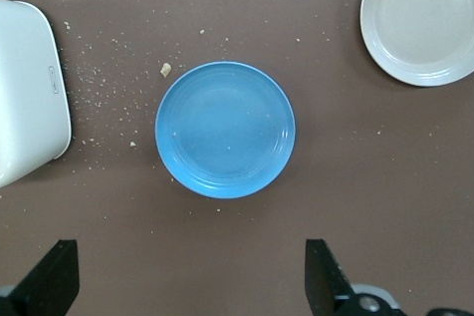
How far must you still advance to be level with the white toaster? Round it. Answer: 11 in.
Along the gripper's forward direction, how far do the fingertips have left to the blue plate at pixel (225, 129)? Round it. Answer: 16 in.
How far should you strafe to line up with the white toaster? Round it. Answer: Left: 9 in.
